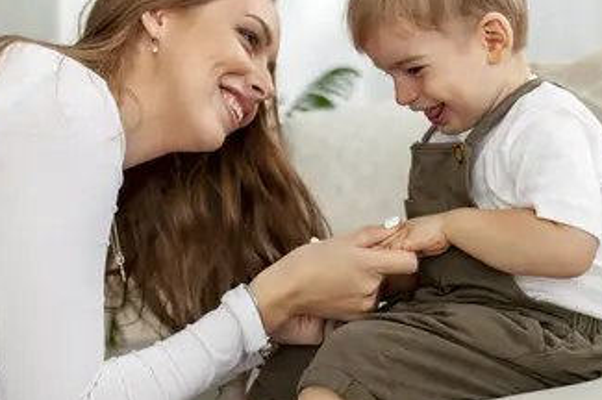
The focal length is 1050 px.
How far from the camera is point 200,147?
1273 mm

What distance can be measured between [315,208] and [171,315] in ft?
0.89

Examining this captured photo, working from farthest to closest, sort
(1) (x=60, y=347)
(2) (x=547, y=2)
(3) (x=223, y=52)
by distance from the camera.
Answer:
(2) (x=547, y=2), (3) (x=223, y=52), (1) (x=60, y=347)

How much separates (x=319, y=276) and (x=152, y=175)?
1.22ft

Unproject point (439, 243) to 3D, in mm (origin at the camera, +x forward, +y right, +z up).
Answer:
(1294, 171, -53)

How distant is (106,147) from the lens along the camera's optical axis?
1.06 m

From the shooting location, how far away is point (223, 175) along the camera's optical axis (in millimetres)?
1498

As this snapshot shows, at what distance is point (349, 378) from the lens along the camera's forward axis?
115 centimetres

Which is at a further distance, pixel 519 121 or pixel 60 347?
pixel 519 121

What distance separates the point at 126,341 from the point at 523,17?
1.60 meters

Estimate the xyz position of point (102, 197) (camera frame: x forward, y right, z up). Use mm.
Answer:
(1060, -201, 3)

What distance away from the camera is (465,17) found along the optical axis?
1355 millimetres

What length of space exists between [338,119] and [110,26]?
51.4 inches

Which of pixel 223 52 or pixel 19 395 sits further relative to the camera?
pixel 223 52

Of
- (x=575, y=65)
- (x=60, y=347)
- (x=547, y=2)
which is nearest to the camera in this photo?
(x=60, y=347)

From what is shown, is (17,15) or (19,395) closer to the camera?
(19,395)

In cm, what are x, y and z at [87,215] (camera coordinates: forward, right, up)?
(104, -21, -2)

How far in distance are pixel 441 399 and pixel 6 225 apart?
0.51 m

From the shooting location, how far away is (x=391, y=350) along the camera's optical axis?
3.83ft

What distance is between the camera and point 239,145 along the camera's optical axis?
58.9 inches

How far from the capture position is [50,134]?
102 cm

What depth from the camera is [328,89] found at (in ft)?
11.5

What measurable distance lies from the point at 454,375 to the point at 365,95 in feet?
8.51
